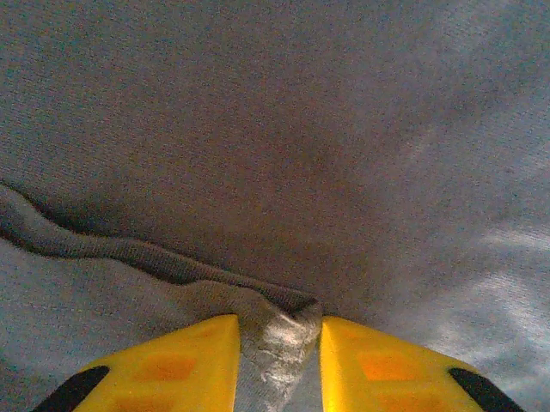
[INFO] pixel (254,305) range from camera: 9 cm.
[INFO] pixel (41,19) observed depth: 7 cm.
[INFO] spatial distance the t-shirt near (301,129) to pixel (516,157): 5 cm.
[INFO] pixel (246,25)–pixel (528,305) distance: 10 cm.
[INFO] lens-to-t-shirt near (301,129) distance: 8 cm.
